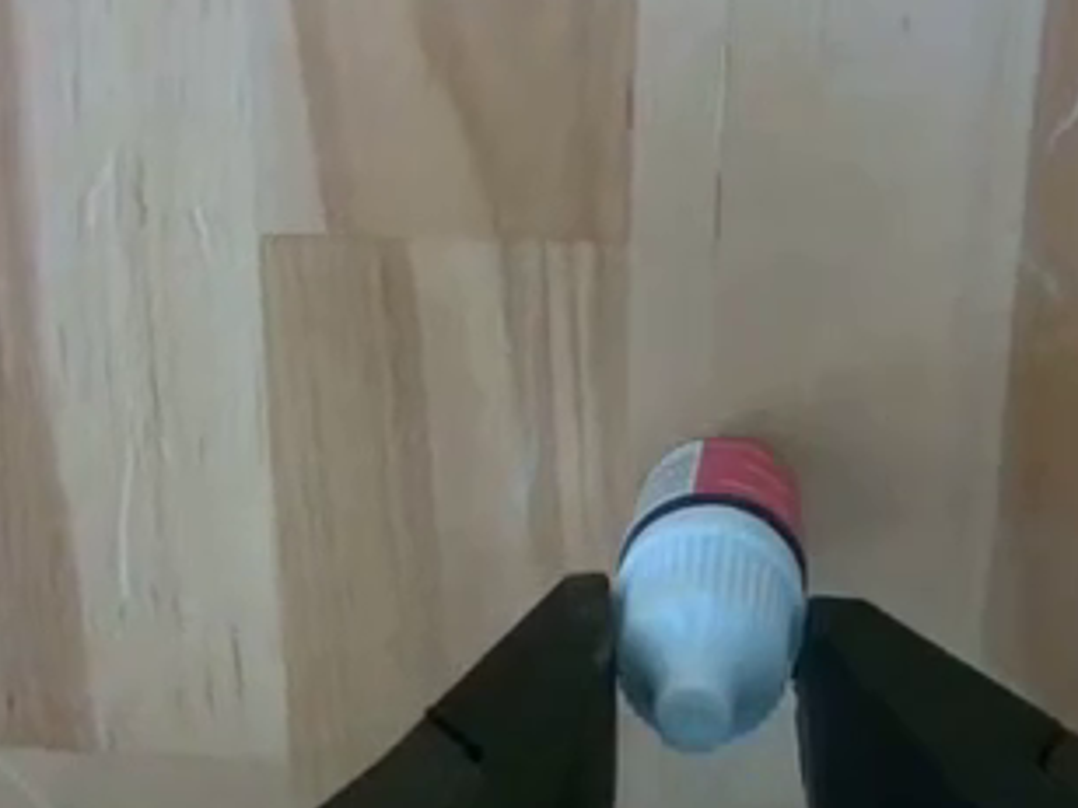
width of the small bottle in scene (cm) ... 2
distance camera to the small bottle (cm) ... 10
